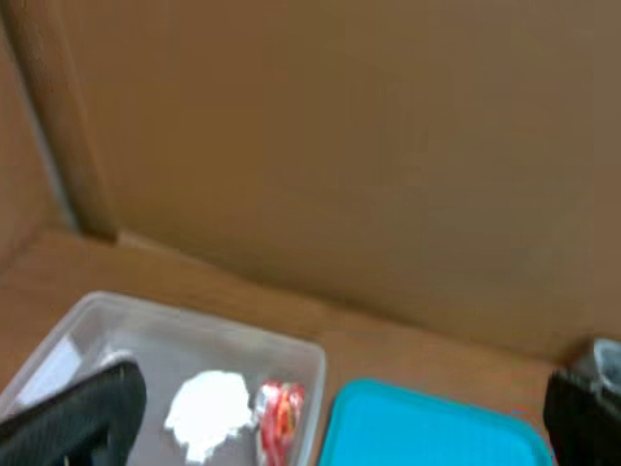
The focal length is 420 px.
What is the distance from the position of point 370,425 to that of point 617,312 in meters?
0.39

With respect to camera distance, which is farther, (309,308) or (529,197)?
(309,308)

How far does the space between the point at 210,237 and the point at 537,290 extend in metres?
0.52

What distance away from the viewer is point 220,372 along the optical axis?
550 millimetres

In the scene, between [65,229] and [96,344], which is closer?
[96,344]

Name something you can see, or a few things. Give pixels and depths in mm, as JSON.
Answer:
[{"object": "wrapper", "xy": [277, 413], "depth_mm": 548}, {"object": "napkin", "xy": [208, 408], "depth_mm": 511}, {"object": "brown cardboard wall", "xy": [383, 154], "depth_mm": 513}]

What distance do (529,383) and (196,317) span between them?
52.4 centimetres

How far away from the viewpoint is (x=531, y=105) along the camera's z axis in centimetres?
42.1

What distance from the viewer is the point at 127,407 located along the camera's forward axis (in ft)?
0.30

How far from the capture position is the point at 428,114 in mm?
464

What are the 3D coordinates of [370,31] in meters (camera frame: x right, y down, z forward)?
(0.063, -0.208, 0.429)

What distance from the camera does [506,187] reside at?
491 mm

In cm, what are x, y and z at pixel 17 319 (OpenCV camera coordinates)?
(-41.9, 12.4, 63.7)

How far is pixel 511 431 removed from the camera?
1.899 feet

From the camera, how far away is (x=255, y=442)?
21.03 inches

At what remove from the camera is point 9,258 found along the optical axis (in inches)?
28.17

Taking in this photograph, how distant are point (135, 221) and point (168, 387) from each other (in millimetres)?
299
